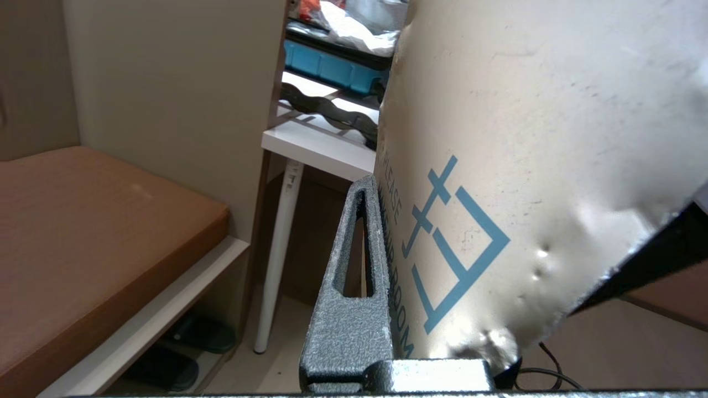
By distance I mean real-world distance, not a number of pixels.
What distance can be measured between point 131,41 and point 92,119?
0.24 m

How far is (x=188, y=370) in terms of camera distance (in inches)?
34.43

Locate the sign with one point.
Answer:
(525, 139)

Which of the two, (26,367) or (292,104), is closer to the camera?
(26,367)

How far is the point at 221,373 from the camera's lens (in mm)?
970

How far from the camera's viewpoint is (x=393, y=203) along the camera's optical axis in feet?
0.35

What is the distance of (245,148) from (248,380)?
25.45 inches

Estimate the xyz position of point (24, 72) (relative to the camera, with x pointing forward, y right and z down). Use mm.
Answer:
(709, -659, -261)

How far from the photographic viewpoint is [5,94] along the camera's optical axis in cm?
69.3

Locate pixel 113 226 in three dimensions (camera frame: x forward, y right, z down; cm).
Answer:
(65.1, -44.3, 4.2)

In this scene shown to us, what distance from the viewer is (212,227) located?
2.522ft

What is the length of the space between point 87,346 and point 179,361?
408 millimetres

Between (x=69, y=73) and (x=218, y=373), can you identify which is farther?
(x=218, y=373)

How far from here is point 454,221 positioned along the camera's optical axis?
78 millimetres

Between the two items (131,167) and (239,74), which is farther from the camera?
(131,167)

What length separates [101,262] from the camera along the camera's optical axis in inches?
22.66

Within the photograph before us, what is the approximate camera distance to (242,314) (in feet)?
3.25

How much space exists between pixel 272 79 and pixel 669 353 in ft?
6.82
